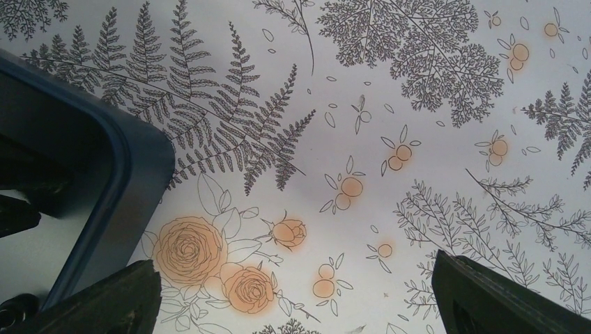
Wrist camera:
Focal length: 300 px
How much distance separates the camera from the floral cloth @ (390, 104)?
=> I'd say 17.5 cm.
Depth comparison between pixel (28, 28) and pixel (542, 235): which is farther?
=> I'd go with pixel (542, 235).
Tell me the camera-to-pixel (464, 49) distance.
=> Depth: 17.8 cm.
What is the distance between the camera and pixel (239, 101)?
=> About 16.8 cm from the camera.
